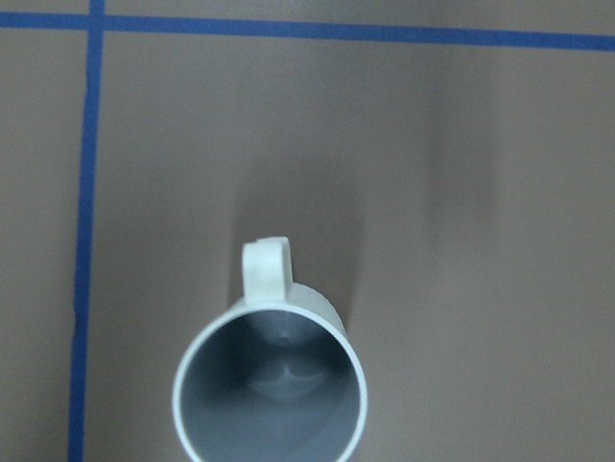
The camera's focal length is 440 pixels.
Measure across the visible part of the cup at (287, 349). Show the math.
Physical size ≈ 7.1 cm
Edges: (187, 349), (353, 349)
Size in pixels = 353 − 187 = 166 px
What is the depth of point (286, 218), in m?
0.288
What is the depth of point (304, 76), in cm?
28.7
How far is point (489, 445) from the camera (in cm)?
29.1
